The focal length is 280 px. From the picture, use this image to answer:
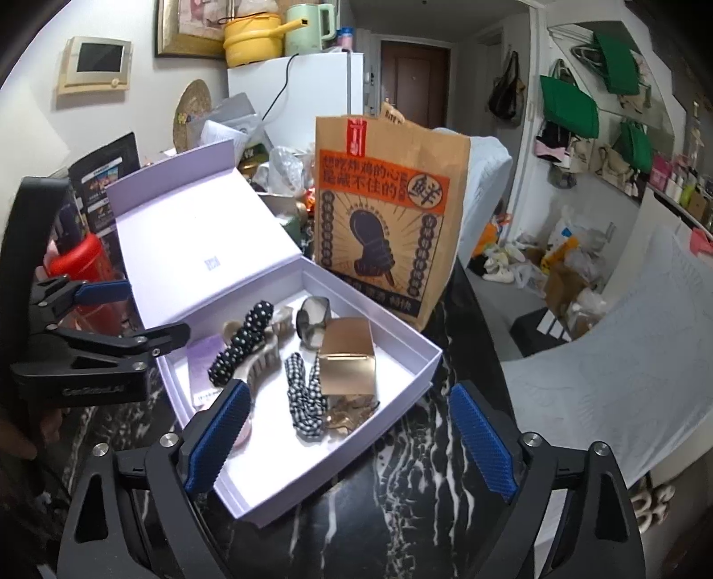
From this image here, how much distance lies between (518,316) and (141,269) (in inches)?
65.83

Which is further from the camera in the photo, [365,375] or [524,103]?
[524,103]

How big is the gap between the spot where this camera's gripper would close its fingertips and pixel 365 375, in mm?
83

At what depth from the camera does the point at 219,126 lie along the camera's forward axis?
17.99 inches

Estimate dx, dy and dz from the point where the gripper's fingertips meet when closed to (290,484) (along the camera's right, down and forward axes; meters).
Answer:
(-0.042, 0.086, 0.024)

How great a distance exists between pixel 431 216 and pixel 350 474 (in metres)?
0.245

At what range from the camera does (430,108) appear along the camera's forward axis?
9.432 ft

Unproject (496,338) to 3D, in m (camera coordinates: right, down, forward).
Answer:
(0.755, 0.177, 1.275)

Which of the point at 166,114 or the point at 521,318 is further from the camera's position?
the point at 521,318

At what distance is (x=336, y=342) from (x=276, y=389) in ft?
0.297

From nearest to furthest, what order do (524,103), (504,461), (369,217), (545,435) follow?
(504,461) → (369,217) → (545,435) → (524,103)

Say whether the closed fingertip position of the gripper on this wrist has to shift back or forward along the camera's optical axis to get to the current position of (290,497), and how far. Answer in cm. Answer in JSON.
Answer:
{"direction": "forward", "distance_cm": 3.6}

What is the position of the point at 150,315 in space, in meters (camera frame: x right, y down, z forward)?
(-0.229, 0.013, 0.254)

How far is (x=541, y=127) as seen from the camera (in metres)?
1.146

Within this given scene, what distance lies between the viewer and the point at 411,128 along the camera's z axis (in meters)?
0.195

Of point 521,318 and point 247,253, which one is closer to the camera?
point 247,253

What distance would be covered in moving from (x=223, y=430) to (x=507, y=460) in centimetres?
9.2

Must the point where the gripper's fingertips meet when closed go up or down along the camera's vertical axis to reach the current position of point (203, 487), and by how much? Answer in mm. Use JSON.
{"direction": "down", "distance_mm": 18}

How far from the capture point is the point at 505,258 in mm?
1679

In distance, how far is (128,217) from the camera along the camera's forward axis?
11.60 inches

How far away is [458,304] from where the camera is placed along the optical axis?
373mm

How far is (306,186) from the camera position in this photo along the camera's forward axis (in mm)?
493

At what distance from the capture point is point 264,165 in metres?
0.429

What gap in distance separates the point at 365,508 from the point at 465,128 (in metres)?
3.382

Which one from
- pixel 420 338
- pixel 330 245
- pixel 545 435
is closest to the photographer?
pixel 420 338

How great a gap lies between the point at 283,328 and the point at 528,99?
1.920 meters

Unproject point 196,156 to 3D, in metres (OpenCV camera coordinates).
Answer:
(-0.241, -0.231, 0.332)
